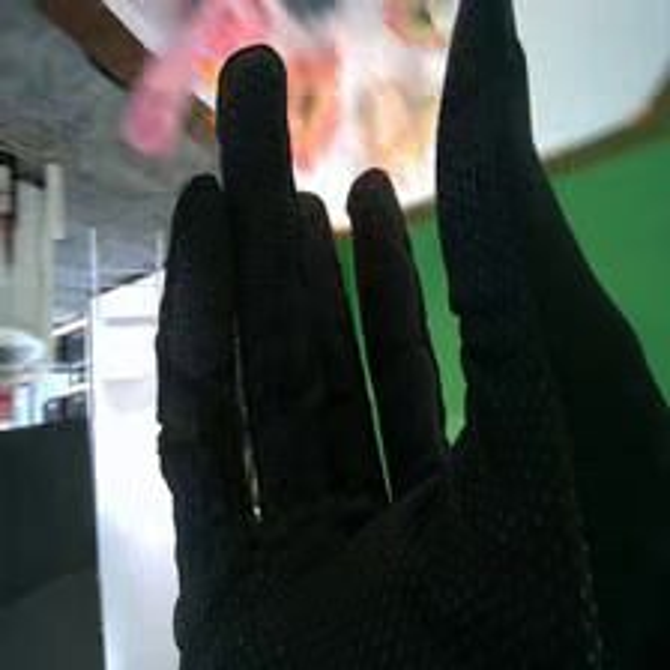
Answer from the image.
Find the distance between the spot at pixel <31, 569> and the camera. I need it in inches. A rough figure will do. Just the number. 22
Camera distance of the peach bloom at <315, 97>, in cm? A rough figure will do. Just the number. 20
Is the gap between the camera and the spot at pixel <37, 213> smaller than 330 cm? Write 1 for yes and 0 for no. 1
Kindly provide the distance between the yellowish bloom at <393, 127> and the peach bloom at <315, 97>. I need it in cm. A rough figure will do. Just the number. 7
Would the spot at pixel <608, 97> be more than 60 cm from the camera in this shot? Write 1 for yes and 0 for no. 0
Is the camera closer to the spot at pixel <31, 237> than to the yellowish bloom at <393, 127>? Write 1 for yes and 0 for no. 0
